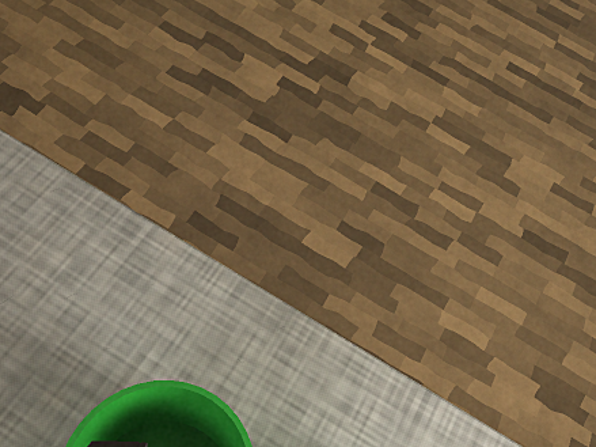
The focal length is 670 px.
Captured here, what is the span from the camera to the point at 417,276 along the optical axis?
121.4 centimetres

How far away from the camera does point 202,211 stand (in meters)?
1.203

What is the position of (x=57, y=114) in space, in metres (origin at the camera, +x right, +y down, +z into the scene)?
(-0.443, -0.201, 1.246)

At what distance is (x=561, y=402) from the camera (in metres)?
1.147

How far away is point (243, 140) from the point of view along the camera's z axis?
1288mm

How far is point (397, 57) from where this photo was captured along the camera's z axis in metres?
1.458

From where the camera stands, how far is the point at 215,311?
443 mm

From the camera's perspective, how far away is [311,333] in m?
0.447

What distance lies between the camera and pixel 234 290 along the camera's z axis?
0.453 m

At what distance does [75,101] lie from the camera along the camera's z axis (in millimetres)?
1266
